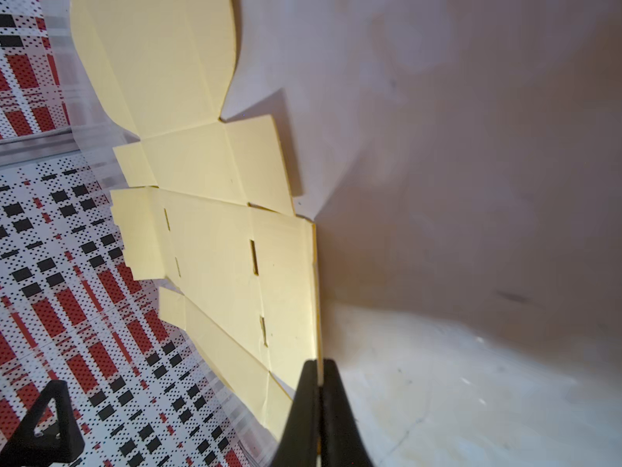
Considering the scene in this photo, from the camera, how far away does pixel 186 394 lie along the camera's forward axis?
604 mm

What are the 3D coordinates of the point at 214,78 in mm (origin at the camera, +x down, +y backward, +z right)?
(-58, -104, -39)

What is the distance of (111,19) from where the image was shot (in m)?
0.149

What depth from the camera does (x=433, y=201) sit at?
68mm

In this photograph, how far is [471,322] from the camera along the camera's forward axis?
76mm

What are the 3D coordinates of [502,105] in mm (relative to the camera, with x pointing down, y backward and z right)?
(-24, -51, 38)

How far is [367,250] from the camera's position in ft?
0.303

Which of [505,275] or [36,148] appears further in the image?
[36,148]

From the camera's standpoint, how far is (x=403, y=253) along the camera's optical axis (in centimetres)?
8.2

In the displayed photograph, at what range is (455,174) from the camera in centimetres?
6.2

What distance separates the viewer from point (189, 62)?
11.1 cm

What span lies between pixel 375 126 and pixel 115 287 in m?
0.668

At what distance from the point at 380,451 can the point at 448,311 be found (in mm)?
114

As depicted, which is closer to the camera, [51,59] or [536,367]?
[536,367]

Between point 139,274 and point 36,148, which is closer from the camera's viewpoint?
point 139,274

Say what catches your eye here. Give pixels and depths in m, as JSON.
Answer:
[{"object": "thin cardboard", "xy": [215, 242], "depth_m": 0.173}]

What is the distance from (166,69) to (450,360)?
16.8 cm

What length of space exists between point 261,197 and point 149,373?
24.89 inches
